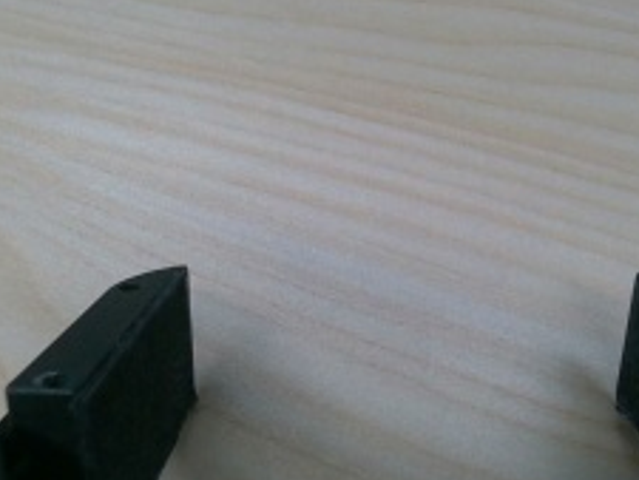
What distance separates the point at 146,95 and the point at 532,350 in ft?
0.322

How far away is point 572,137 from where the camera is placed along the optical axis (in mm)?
133

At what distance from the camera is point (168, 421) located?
80 millimetres

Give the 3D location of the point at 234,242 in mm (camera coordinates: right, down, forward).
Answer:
(-16, 1, 120)

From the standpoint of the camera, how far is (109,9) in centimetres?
15.6

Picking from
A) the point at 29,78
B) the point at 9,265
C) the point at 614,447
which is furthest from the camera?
the point at 29,78

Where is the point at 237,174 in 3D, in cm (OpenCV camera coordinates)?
(-1.7, -1.3, 12.8)

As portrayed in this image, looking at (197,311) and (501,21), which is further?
(501,21)

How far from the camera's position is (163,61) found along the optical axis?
0.147 m

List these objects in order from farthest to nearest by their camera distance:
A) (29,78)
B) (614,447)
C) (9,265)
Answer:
1. (29,78)
2. (9,265)
3. (614,447)

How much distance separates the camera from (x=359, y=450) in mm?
98

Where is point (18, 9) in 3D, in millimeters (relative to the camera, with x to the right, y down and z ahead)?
(-74, -57, 157)

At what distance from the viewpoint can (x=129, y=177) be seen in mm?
128

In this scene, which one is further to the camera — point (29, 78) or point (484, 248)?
point (29, 78)

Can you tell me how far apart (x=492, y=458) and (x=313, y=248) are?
0.049 meters

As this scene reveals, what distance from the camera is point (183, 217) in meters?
0.123

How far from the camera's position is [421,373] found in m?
0.105

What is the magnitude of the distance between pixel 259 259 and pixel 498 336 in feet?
0.151

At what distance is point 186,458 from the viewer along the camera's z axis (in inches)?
3.87

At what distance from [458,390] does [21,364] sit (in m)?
0.075

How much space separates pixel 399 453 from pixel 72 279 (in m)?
0.067

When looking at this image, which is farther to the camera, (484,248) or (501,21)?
(501,21)

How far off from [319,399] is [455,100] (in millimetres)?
75
